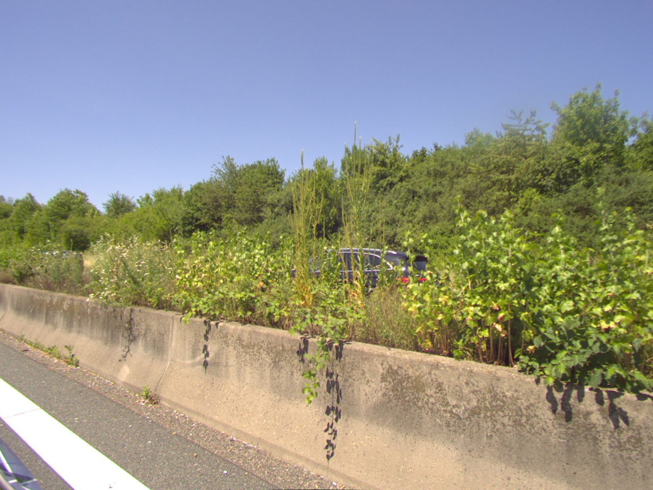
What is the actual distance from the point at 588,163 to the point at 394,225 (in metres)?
11.8

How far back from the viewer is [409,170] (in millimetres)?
34745

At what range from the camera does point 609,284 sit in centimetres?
208

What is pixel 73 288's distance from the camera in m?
6.49

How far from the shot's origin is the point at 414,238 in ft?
8.87

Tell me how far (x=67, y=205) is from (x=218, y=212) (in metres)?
46.8

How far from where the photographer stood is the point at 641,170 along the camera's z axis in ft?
80.7

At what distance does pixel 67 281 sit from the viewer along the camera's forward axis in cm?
757

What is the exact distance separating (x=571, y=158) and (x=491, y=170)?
4407mm

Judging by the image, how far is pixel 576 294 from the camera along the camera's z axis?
2136 millimetres

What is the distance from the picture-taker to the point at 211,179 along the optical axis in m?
45.1

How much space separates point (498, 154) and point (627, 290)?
28.9 metres

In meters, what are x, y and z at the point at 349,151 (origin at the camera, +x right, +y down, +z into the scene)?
(0.20, -0.79, 3.56)

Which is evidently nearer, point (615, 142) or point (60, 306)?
point (60, 306)

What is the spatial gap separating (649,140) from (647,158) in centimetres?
347

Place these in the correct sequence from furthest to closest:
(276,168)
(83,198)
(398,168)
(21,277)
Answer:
(83,198) > (276,168) > (398,168) > (21,277)

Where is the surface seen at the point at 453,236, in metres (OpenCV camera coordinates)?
(8.00, -0.55, 25.82)

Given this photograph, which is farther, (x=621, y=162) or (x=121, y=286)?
(x=621, y=162)

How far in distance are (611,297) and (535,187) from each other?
89.1ft

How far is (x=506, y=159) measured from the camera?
84.0 feet

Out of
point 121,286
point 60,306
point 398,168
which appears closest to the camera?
point 121,286

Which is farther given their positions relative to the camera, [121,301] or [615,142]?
[615,142]

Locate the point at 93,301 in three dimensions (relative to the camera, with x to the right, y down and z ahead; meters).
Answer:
(-3.08, 0.72, 5.30)
